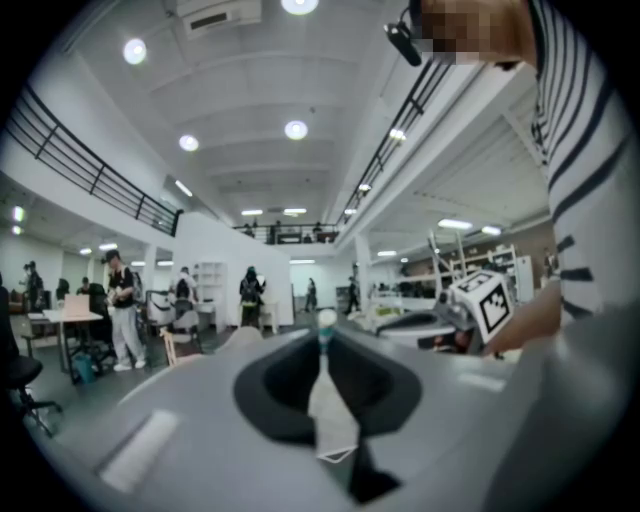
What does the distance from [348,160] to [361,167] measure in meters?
0.473

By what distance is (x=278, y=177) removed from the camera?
5.357 meters

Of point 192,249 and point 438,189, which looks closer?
point 438,189

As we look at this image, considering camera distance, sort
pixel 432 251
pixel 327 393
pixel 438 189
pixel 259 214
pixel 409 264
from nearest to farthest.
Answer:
pixel 327 393 < pixel 432 251 < pixel 438 189 < pixel 409 264 < pixel 259 214

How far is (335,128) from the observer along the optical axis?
3.627 meters

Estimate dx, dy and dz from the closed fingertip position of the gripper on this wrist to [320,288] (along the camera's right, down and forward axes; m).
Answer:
(-0.008, 1.218, 5.896)

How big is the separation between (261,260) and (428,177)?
13.438 ft

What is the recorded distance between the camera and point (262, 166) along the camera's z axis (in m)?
4.755

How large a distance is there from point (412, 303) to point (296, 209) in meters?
6.318

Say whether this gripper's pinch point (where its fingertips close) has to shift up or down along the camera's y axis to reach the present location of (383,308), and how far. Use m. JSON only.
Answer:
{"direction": "down", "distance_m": 1.183}

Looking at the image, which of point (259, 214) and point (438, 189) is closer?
point (438, 189)

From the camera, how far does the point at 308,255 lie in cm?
558.4

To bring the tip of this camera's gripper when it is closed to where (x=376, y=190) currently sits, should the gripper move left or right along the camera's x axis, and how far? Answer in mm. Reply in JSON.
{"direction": "right", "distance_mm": 969}

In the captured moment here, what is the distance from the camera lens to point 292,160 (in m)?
4.679

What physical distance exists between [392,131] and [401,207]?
1554 mm

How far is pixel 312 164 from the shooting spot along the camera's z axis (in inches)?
194.58

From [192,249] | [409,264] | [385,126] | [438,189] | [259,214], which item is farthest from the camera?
[259,214]

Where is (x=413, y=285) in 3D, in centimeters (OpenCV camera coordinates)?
(250.4, 76.7, 365.9)

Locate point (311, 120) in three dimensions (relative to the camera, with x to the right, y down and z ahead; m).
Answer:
(-0.249, -3.792, 3.330)

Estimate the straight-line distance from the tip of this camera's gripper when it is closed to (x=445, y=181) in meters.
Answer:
3.112

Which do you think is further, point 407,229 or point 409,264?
point 409,264

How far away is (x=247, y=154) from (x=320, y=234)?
3912mm

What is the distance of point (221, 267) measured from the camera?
3733 millimetres

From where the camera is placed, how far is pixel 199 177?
4213 millimetres

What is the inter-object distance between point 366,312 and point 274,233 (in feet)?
14.117

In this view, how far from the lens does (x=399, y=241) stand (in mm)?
4505

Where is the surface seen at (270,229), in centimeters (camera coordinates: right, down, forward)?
(-193.9, -107.4, 563.9)
